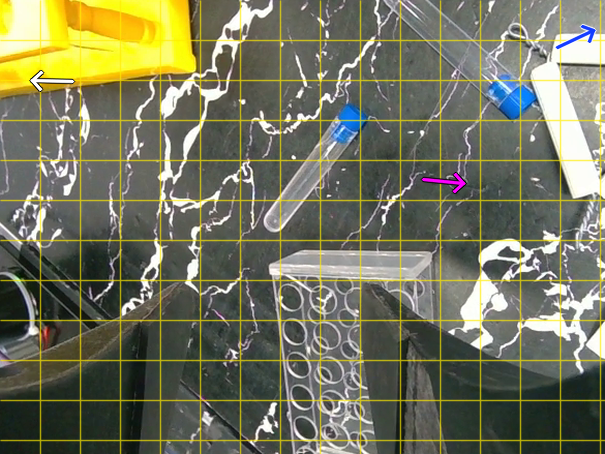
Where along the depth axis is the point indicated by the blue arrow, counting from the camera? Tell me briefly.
178 mm, roughly.
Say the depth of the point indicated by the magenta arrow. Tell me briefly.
212 mm.
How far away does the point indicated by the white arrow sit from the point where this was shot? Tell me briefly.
About 325 mm.
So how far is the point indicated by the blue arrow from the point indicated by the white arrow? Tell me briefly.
About 345 mm, straight-line.
